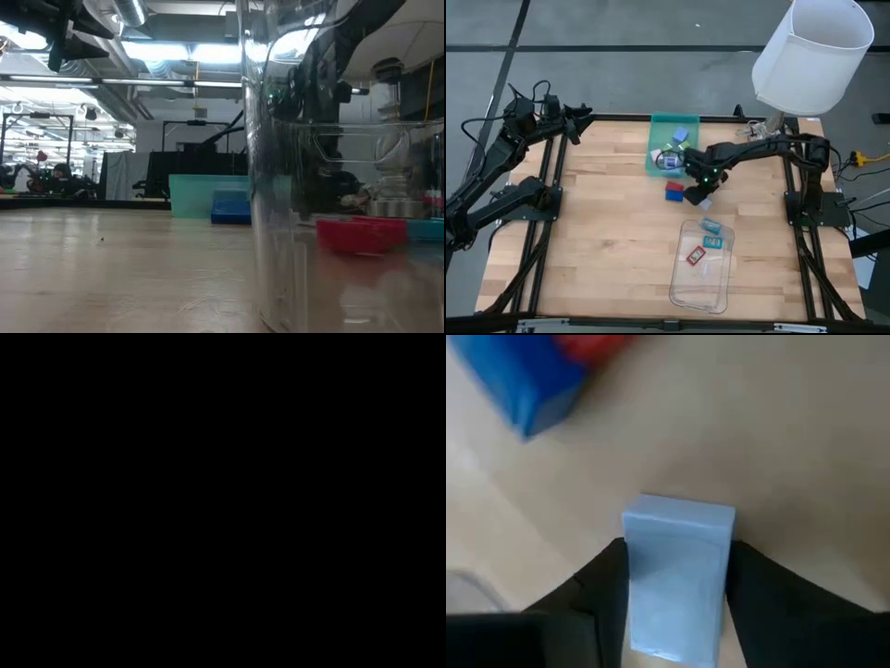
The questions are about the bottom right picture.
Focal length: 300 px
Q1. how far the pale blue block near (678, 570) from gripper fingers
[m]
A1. 0.019

